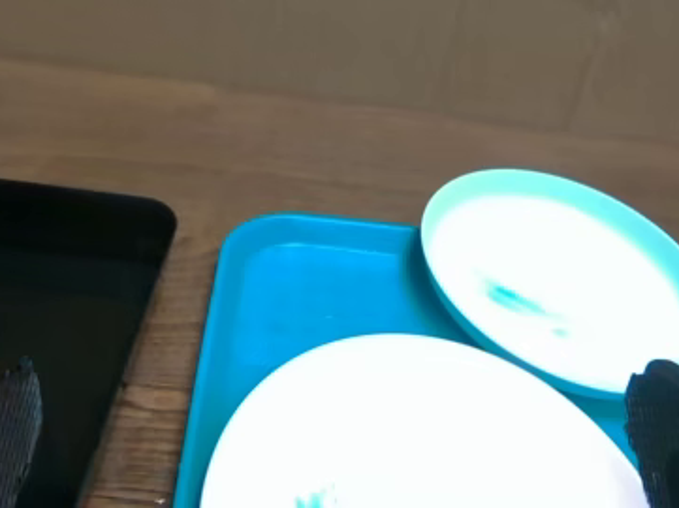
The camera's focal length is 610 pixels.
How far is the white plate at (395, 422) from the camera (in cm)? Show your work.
Physical size ≈ 16.9 cm
Edges: (228, 421), (591, 421)
Size in the image = 591 − 228 = 363 px
Distance from the camera = focal length × physical size ÷ size in the image = 610 × 16.9 ÷ 363 = 28.4 cm
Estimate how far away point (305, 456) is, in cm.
26.7
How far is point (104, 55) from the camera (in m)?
0.590
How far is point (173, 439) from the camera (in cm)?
27.1
